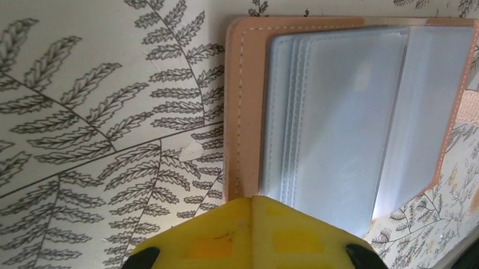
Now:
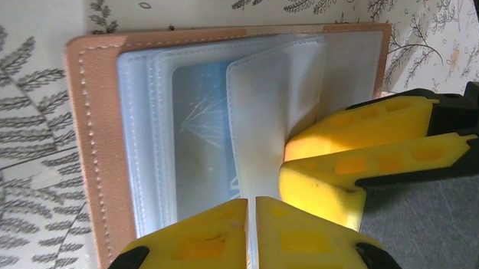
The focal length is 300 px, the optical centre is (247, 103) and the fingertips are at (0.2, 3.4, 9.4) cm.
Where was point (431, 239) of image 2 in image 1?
out of view
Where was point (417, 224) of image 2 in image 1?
out of view
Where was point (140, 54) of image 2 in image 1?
[289, 38]
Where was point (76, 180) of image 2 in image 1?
[213, 156]
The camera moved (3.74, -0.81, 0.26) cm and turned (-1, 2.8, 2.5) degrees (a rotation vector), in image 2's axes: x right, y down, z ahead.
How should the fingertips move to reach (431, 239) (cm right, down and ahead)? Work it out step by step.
Same point in image 1: out of view, so can't triangulate
Estimated depth ~ 8.4 cm
Right of the camera = (x - centre x) * depth / focal length = (431 - 247) * 8.4 / 300 = 5.2 cm
Down from the camera = (y - centre y) * depth / focal length = (239 - 103) * 8.4 / 300 = 3.8 cm
From the fingertips = (right, down, depth) - fingertips = (5.2, 3.8, 8.4) - (0.2, 3.4, 9.4) = (5.0, 0.4, -1.0) cm
Would closing now pinch that exact spot? no
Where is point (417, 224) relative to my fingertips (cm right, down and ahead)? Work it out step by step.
Same point in image 1: out of view, so can't triangulate
Estimated depth ~ 8.4 cm
Right of the camera = (x - centre x) * depth / focal length = (417 - 247) * 8.4 / 300 = 4.8 cm
Down from the camera = (y - centre y) * depth / focal length = (224 - 103) * 8.4 / 300 = 3.4 cm
From the fingertips = (right, down, depth) - fingertips = (4.8, 3.4, 8.4) - (0.2, 3.4, 9.4) = (4.6, 0.0, -1.0) cm
Would closing now pinch that exact spot? maybe
